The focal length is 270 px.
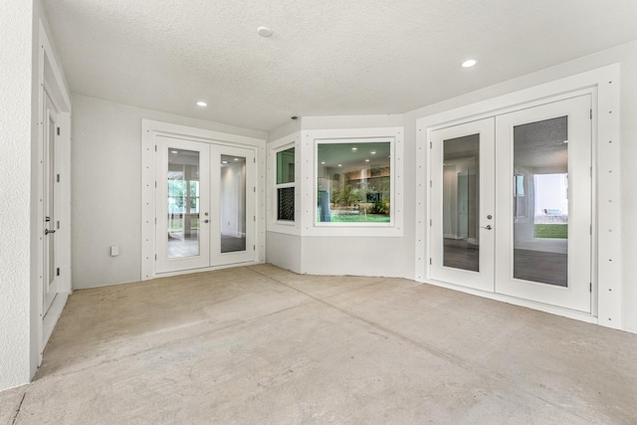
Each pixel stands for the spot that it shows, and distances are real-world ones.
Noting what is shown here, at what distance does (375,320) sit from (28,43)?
11.7 ft

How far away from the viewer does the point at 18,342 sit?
70.1 inches

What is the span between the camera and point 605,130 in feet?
8.86

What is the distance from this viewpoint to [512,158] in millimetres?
3352

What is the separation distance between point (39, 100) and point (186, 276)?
3.25 m

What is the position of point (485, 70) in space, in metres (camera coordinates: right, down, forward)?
(1.91, -1.63, 3.09)

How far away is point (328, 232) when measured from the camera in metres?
4.71

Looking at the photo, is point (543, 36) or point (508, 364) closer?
point (508, 364)

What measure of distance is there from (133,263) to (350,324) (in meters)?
3.62

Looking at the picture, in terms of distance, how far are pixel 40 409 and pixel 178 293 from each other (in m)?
2.20

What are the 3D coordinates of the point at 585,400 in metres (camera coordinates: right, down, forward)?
(1.67, 1.17, 1.68)

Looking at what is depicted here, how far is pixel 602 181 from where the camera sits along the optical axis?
2.73 m

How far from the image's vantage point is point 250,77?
330 cm

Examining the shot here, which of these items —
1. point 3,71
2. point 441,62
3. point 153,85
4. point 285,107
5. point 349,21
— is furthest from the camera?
point 285,107

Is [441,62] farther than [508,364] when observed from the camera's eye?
Yes

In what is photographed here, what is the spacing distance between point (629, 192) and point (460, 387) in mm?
2588

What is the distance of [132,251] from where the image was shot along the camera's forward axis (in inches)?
168

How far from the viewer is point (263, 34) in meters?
2.47

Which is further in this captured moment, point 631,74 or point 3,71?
point 631,74

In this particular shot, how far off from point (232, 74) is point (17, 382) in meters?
3.27

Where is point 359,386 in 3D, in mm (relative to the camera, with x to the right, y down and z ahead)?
(275, 1159, 1798)

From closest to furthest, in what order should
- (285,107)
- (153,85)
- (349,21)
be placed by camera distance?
(349,21)
(153,85)
(285,107)

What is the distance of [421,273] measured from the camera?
4.26m
